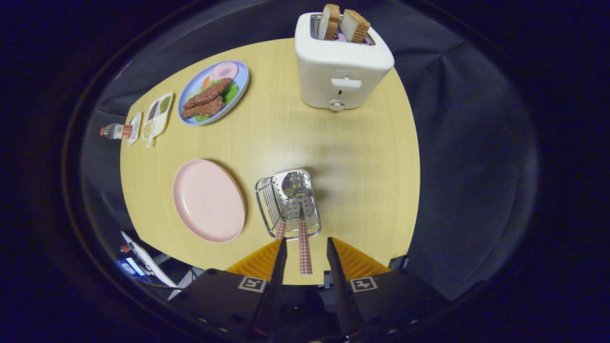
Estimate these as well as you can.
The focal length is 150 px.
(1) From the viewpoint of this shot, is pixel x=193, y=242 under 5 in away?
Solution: Nope
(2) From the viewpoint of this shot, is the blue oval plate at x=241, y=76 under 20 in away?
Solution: Yep
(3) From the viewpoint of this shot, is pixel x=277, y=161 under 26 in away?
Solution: Yep
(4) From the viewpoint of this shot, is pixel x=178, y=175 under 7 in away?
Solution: Nope
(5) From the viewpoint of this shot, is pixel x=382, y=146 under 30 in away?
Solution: Yep
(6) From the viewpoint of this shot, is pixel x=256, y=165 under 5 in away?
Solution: Nope
